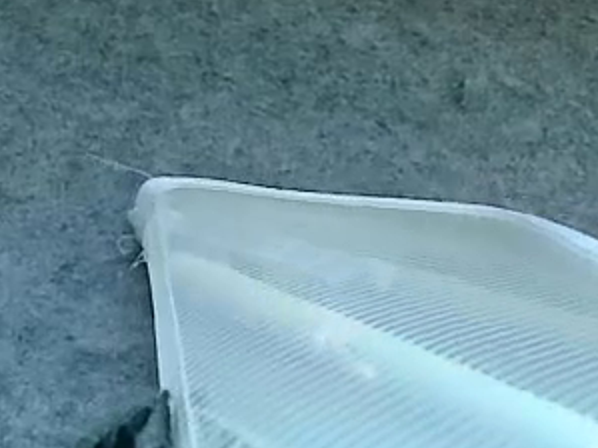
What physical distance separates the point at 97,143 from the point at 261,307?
0.297 feet

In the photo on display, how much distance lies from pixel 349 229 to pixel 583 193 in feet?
0.296

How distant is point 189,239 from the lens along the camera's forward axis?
0.279m

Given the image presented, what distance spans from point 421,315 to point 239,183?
7.8cm

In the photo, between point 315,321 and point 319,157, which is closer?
point 315,321

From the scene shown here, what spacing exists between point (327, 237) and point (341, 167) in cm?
3.5

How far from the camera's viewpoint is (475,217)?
1.061 feet

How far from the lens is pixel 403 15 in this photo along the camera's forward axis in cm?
37.6

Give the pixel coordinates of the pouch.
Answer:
(463, 355)

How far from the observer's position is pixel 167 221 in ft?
0.930

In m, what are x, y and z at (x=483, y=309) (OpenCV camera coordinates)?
(0.058, 0.027, 0.295)

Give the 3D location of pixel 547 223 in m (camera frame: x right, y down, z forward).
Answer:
(0.085, 0.000, 0.325)

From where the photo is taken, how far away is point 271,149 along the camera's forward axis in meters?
0.326

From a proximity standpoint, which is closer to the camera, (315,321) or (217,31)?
(315,321)

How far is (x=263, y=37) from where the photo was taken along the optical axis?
0.354 m

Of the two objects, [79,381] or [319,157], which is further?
[319,157]

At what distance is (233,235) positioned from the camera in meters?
0.285

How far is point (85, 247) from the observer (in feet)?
0.940
